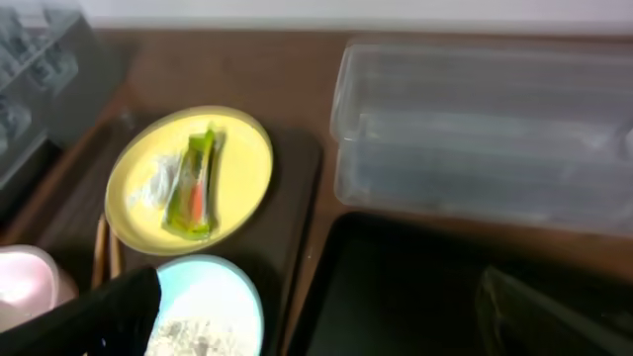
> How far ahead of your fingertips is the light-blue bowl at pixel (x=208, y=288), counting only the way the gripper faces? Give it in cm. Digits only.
13.8
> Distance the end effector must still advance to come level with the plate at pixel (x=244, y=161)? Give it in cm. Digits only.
27.9
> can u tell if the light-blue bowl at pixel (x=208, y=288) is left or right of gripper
left
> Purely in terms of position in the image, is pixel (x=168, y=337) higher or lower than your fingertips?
lower
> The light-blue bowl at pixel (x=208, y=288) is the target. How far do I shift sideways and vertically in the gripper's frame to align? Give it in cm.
left: 9.1, down: 13.0
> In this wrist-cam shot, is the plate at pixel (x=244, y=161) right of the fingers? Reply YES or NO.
NO
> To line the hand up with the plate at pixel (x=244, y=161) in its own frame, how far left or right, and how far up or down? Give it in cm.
left: 8.3, down: 7.0
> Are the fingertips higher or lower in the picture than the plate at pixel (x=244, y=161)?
lower
